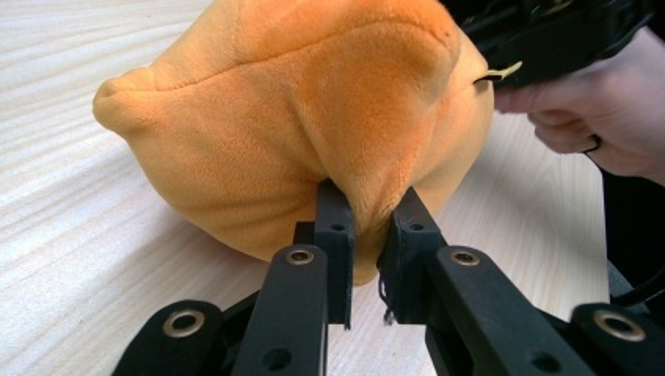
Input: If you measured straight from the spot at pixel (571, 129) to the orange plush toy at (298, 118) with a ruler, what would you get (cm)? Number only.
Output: 21.2
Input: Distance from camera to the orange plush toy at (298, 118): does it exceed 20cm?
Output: No
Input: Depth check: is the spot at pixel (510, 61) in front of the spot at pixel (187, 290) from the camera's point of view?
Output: No
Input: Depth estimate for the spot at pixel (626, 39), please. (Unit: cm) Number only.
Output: 16.3
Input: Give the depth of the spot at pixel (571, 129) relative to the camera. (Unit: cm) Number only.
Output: 22.0
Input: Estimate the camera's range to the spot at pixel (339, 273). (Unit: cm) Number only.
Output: 8.0
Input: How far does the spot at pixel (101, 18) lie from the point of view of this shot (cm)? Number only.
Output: 22.4
